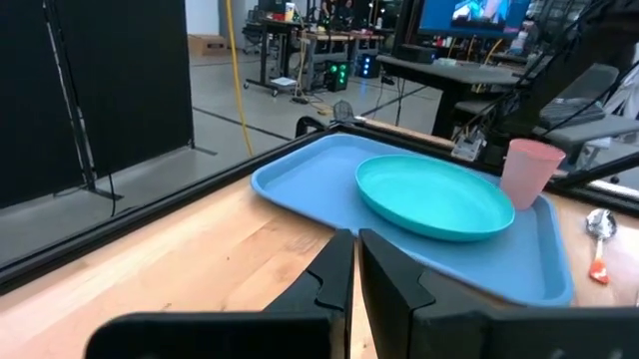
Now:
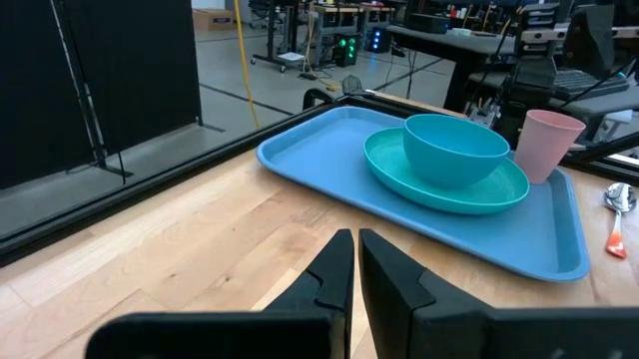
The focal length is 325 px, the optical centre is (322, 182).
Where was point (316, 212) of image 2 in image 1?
[309, 241]
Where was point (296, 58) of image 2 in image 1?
[288, 83]
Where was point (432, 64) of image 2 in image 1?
[420, 89]
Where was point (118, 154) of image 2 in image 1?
[108, 176]
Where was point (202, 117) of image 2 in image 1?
[194, 140]
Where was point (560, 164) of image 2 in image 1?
[544, 190]
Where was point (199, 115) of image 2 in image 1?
[191, 138]
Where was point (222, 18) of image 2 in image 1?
[215, 44]
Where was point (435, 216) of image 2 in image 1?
[425, 244]
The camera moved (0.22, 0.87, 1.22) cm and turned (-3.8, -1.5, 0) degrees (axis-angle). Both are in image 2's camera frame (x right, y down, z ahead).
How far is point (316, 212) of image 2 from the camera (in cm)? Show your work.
In image 1: (309, 241)
Lens distortion: small
With the camera's turn undone = (309, 241) rotated by (3.8, 1.5, 0) degrees = (318, 219)
Disparity in y = 219 − 212 = 7 px, too small to triangulate
Depth by eye ≈ 41.1 cm
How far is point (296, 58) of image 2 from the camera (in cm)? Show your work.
In image 1: (288, 83)
Lens distortion: small
With the camera's turn undone = (288, 83) rotated by (3.8, 1.5, 0) degrees = (296, 59)
Disparity in y = 59 − 58 = 1 px, too small to triangulate
Depth by eye ≈ 415.9 cm
